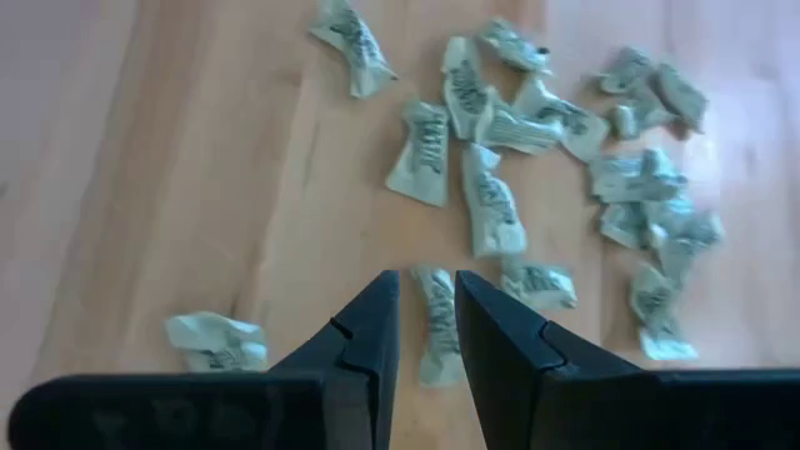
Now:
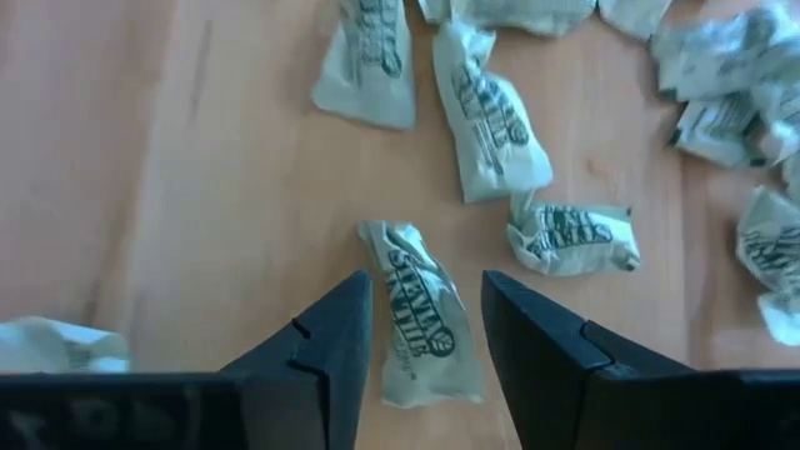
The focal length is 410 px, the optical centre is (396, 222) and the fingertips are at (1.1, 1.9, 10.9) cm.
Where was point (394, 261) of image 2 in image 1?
[435, 293]
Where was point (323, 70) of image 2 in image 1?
[395, 167]
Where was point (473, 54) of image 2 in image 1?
[488, 167]
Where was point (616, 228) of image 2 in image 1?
[563, 281]
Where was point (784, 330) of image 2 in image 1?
[653, 351]
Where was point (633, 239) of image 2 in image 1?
[573, 289]
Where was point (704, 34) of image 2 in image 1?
[619, 163]
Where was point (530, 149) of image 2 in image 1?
[516, 228]
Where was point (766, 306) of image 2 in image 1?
[644, 337]
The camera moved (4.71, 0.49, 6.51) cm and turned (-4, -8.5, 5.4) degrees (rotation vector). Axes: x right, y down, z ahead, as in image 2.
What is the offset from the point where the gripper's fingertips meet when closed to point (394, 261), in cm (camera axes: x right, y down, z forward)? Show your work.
Same point in image 1: (435, 293)
Lens distortion: small
With the camera's turn undone = (435, 293) rotated by (4, 8.5, -5.4) degrees = (502, 258)
Parallax in x = 502 - 394 = 108 px
Pixels from centre = 502 - 396 = 106 px
Depth = (focal length * move right - pixels from centre * move ahead) / parallax = (410 * 4.71 - 106 * 6.51) / 108 = (1931.1 - 690.06) / 108 = 1241.04 / 108 = 11.5 cm
Right of the camera = (x - centre x) * depth / focal length = (394 - 396) * 11.5 / 410 = -0.1 cm
Down from the camera = (y - centre y) * depth / focal length = (261 - 222) * 11.5 / 410 = 1.1 cm
From the fingertips = (right, down, depth) - fingertips = (-0.1, 1.1, 11.5) - (1.1, 1.9, 10.9) = (-1.2, -0.8, 0.6) cm
Would closing now pinch that exact spot? maybe
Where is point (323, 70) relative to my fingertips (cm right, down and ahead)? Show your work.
Same point in image 1: (395, 167)
Lens distortion: small
With the camera's turn undone = (395, 167) rotated by (4, 8.5, -5.4) degrees = (450, 134)
Parallax in x = 450 - 323 = 127 px
Pixels from centre = 450 - 396 = 54 px
Depth = (focal length * move right - pixels from centre * move ahead) / parallax = (410 * 4.71 - 54 * 6.51) / 127 = (1931.1 - 351.54) / 127 = 1579.56 / 127 = 12.4 cm
Right of the camera = (x - centre x) * depth / focal length = (323 - 396) * 12.4 / 410 = -2.2 cm
Down from the camera = (y - centre y) * depth / focal length = (70 - 222) * 12.4 / 410 = -4.6 cm
From the fingertips = (right, down, depth) - fingertips = (-2.2, -4.6, 12.4) - (1.1, 1.9, 10.9) = (-3.3, -6.5, 1.5) cm
Would closing now pinch that exact spot? no
